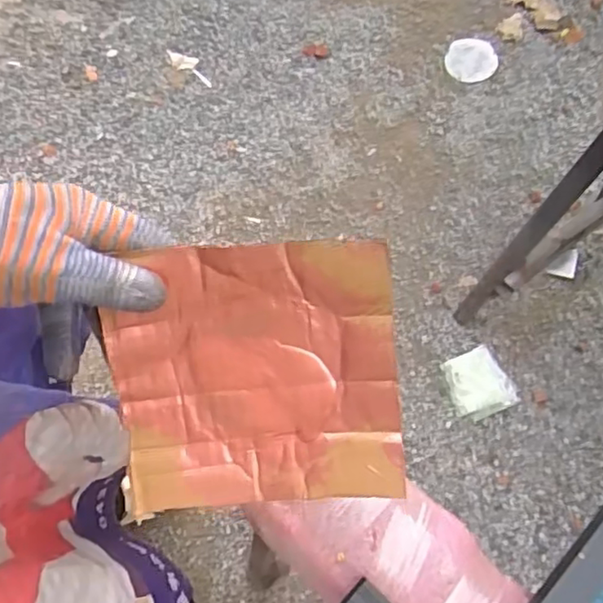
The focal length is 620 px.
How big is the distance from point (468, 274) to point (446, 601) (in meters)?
0.837

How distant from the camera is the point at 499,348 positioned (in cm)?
116.5

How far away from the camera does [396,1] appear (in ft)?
4.907

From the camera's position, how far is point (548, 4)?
1.475 metres

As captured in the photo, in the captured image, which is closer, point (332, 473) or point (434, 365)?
point (332, 473)

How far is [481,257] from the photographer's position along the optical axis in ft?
4.045

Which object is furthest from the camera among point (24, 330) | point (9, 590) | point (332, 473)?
point (24, 330)

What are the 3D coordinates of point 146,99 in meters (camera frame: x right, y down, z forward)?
(-0.359, -0.469, 1.416)

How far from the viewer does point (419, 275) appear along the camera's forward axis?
1233 millimetres

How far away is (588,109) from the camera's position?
4.432 feet

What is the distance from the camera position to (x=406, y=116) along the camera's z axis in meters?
1.374

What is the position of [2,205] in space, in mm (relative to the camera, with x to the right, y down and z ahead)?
(-133, -43, 274)

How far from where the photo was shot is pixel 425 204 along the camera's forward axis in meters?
1.286

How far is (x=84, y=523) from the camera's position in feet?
1.857

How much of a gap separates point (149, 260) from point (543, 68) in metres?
1.366

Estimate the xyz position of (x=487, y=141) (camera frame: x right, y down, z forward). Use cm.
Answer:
(40.7, -35.0, 134.6)

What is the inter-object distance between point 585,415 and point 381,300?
93.4cm

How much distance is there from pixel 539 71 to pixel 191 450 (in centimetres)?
135.9

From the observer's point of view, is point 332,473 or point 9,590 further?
point 9,590

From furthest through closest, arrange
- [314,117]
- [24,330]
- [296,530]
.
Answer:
[314,117] → [24,330] → [296,530]

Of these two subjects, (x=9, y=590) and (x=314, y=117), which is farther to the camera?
(x=314, y=117)

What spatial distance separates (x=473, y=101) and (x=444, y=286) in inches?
18.48

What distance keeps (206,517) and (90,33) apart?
1.163 m
